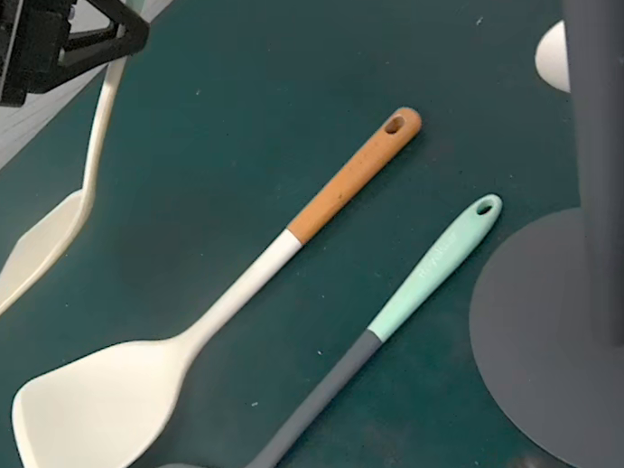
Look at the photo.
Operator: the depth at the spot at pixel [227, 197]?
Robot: Roughly 50.8 centimetres.
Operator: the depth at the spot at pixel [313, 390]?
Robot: Roughly 39.3 centimetres.
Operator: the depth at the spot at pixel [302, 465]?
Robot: Roughly 38.2 centimetres.
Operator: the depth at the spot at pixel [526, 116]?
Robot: Roughly 45.5 centimetres.
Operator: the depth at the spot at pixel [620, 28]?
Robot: Roughly 19.0 centimetres.
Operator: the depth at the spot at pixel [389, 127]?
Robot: Roughly 47.2 centimetres.
